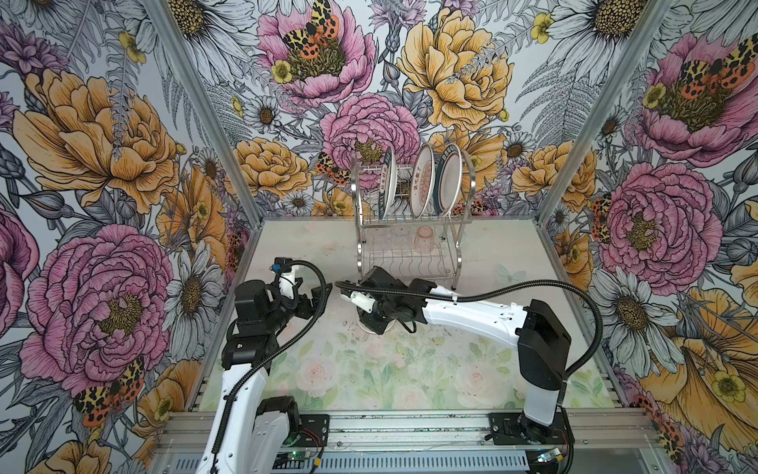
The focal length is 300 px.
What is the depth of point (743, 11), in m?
0.574
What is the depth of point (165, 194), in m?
0.768
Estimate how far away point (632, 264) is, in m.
0.827
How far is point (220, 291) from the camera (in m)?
1.026
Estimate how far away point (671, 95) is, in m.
0.718
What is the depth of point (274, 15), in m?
0.767
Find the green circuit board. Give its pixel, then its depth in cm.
(295, 455), 71.5 cm
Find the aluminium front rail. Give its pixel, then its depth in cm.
(626, 427), 76.8 cm
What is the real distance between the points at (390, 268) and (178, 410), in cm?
71.2
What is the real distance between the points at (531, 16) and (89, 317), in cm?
120.2
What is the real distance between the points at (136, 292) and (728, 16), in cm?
137.0
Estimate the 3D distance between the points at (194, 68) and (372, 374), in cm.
98.9
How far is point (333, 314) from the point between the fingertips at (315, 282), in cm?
23.1
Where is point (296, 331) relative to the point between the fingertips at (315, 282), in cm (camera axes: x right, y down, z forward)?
-9.5, 17.1, 14.7
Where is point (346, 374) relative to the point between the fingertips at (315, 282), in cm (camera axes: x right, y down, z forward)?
7.1, 26.8, 6.8
